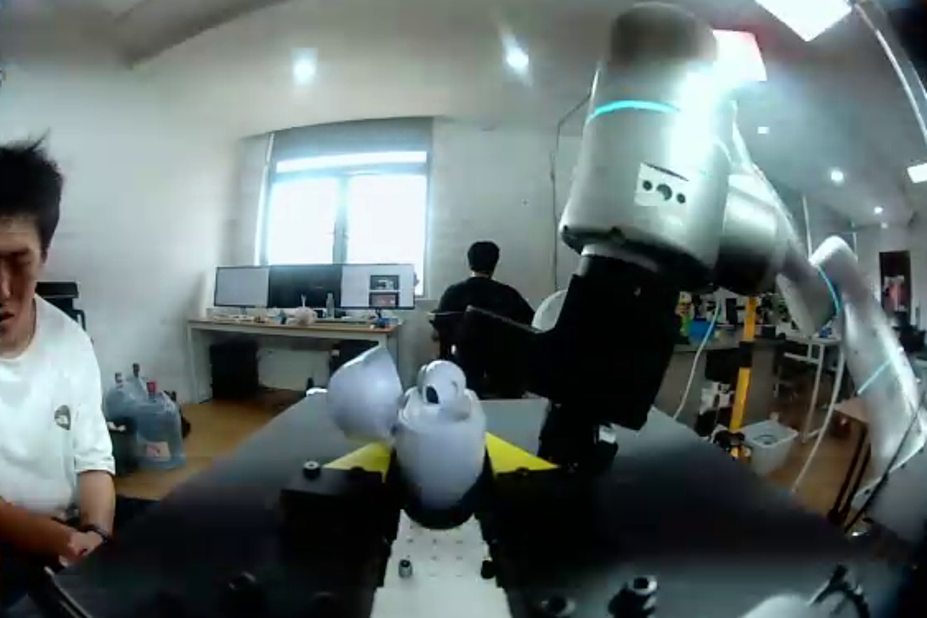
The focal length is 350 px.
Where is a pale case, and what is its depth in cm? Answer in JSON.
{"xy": [428, 417], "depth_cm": 9.4}
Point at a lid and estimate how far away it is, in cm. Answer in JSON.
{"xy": [366, 393], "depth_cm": 9.9}
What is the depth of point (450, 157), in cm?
281.1
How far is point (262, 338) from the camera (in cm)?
283.9
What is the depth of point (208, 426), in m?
1.947
